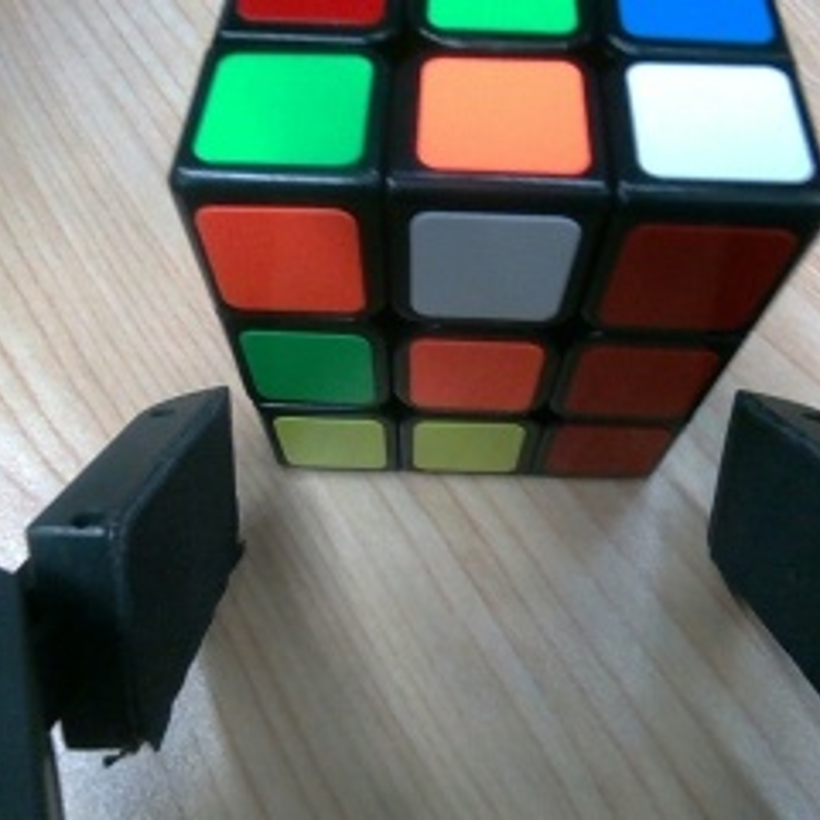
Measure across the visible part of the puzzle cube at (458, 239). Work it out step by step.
Real span ≈ 4.9 cm
Edges: (193, 239), (811, 239)
Span in pixels = 811 - 193 = 618 px
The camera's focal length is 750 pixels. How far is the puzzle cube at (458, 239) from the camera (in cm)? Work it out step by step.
Depth = focal length × real span / span in pixels = 750 × 4.9 / 618 = 5.9 cm
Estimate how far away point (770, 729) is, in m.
0.09
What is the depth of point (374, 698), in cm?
9.4
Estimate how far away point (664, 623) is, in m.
0.10
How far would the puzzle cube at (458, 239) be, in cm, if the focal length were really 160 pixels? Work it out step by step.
Depth = focal length × real span / span in pixels = 160 × 4.9 / 618 = 1.3 cm
